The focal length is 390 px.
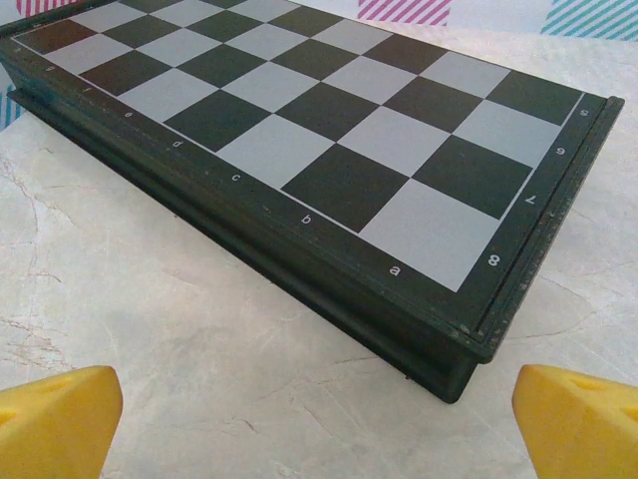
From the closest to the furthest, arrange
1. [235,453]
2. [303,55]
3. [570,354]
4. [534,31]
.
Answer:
[235,453] → [570,354] → [303,55] → [534,31]

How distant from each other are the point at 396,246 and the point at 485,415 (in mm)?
71

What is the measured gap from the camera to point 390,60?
0.768ft

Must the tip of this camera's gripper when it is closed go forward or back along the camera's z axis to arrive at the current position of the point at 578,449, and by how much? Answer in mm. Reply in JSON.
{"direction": "back", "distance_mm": 21}

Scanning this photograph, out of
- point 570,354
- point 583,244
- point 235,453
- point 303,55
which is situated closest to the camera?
point 235,453

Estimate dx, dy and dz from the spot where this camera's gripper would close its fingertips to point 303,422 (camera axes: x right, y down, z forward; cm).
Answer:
(-0.4, 3.2, 5.1)

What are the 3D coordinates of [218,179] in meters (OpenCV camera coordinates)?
(-0.041, -0.027, 0.169)

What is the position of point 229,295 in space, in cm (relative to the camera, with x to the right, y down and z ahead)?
(-3.8, 2.5, 17.8)

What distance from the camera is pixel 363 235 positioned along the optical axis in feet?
0.485

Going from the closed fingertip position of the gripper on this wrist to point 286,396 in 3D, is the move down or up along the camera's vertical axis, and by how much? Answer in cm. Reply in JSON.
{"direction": "down", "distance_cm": 2.4}

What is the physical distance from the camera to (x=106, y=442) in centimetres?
8.9

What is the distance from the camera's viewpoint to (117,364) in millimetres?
158

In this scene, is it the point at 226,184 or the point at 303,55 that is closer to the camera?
the point at 226,184

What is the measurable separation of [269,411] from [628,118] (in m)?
0.301

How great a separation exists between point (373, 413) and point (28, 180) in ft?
0.763

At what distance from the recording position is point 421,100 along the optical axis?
20.6 centimetres

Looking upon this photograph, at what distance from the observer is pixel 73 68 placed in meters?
0.232

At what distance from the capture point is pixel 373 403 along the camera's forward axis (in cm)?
14.8

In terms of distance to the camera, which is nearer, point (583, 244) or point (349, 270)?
point (349, 270)

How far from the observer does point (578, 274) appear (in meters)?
0.184

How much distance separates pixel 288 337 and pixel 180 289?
56 millimetres

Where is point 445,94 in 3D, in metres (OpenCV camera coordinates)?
(0.071, -0.079, 0.210)

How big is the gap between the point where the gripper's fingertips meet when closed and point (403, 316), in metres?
0.051

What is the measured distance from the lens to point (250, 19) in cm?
27.4

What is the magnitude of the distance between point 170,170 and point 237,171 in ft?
0.106

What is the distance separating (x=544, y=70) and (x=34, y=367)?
0.384 m

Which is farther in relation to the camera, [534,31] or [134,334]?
[534,31]
